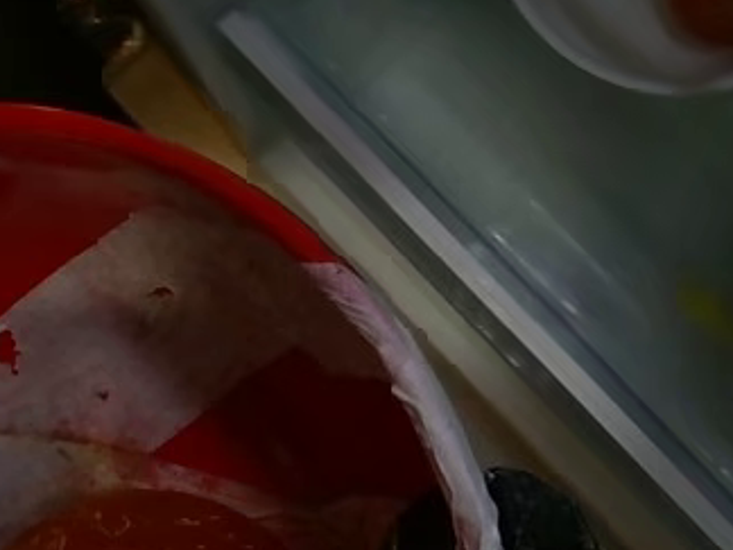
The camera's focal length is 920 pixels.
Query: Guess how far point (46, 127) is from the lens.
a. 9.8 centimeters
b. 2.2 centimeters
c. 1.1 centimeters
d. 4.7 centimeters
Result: a.
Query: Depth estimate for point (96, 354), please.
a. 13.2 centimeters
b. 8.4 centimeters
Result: a.
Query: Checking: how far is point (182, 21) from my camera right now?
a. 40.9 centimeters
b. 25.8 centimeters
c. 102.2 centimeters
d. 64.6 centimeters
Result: a.
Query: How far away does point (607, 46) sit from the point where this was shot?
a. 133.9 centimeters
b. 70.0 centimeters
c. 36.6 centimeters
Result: c.
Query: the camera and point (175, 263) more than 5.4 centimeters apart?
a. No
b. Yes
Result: b.
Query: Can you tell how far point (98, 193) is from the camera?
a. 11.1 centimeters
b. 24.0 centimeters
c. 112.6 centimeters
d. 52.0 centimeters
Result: a.
